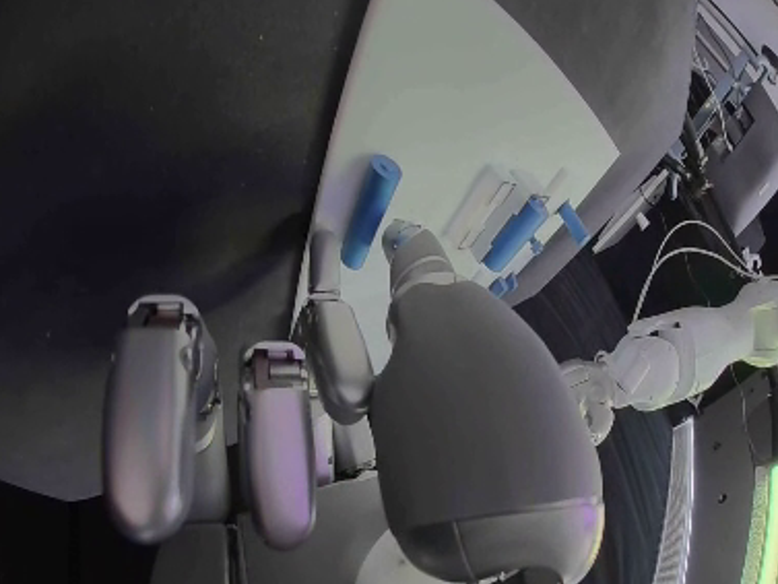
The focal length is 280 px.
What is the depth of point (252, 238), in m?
0.116
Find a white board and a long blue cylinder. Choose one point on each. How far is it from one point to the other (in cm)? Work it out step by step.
White board: at (446, 83), depth ≈ 9.8 cm
Long blue cylinder: at (384, 172), depth ≈ 10.5 cm
Difference in the image plane ≈ 4.1 cm
Depth difference = 10.5 - 9.8 = 0.7 cm
Total distance = √(difference in the image plane² + depth difference²) = √(4.1² + 0.7²) = 4.2 cm
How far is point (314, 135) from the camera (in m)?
0.095
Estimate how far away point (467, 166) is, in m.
0.147
